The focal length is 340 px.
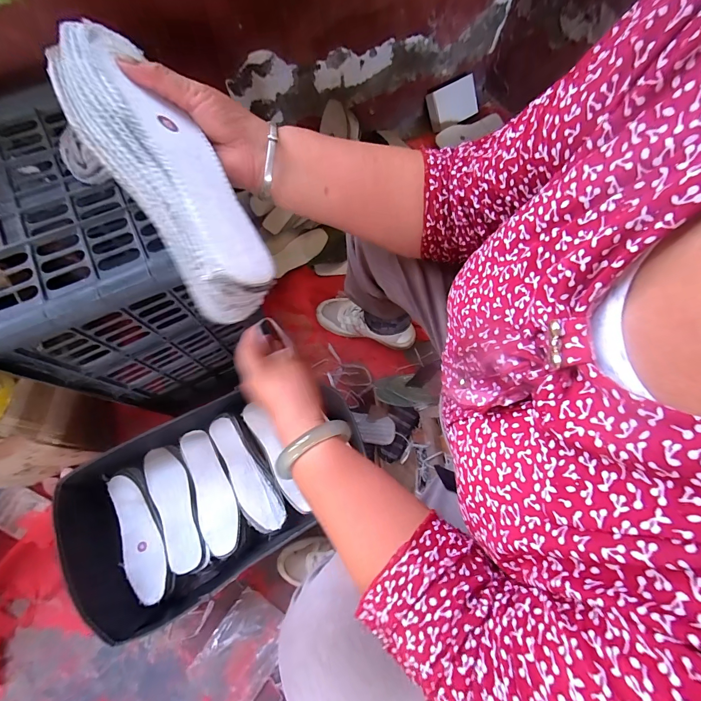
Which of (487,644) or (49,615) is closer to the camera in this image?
(487,644)

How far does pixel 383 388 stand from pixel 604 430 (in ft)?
1.86

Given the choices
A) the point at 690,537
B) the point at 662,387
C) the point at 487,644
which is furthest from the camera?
the point at 487,644

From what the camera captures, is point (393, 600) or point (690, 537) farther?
point (393, 600)

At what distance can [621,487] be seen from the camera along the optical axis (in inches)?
6.65

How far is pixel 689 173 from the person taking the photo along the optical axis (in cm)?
15.1

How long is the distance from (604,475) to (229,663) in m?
0.77

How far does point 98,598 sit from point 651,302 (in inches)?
30.32

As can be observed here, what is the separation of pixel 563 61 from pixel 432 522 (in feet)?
4.47

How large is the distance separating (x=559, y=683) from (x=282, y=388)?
25.1 centimetres

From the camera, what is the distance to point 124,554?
609 millimetres

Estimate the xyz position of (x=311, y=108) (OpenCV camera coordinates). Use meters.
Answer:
(-0.095, -0.586, 0.830)

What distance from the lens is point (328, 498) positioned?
0.881 ft

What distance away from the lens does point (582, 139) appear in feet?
0.70

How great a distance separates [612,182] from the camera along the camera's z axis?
0.613ft

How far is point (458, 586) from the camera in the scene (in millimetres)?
239

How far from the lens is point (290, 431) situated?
0.962 ft

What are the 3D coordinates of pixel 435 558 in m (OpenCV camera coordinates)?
(0.062, 0.151, 0.250)

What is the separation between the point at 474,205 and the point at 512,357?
161 mm

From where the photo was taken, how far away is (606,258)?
0.598ft

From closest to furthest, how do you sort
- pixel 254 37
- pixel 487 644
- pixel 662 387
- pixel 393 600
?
pixel 662 387 < pixel 487 644 < pixel 393 600 < pixel 254 37

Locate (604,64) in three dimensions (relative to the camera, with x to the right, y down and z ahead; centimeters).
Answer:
(14.6, -16.5, 19.8)

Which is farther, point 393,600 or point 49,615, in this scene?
point 49,615
